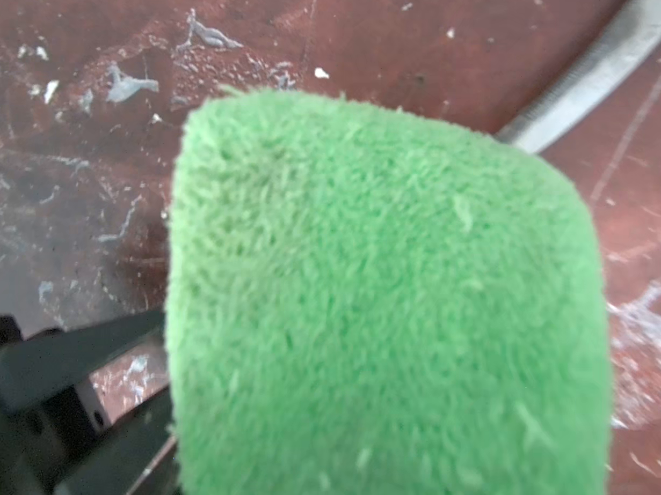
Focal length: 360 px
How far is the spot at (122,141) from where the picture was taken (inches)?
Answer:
6.5 inches.
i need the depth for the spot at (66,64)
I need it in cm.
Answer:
15.6 centimetres.
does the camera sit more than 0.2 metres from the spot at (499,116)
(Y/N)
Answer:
N.
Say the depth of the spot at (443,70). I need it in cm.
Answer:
12.7 centimetres.
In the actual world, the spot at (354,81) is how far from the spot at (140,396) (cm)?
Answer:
20.7 centimetres.
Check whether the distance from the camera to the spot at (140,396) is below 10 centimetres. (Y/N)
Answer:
N.
